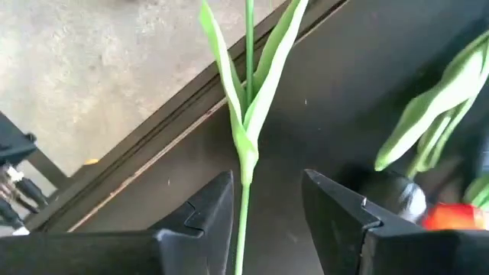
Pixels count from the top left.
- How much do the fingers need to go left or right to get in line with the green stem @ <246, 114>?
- 0.5 inches to the left
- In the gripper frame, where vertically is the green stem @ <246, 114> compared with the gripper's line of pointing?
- 0.8 inches up
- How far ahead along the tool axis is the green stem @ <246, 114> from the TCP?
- about 1.3 inches
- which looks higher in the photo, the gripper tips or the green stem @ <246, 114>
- the green stem @ <246, 114>
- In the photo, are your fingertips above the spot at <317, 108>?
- no
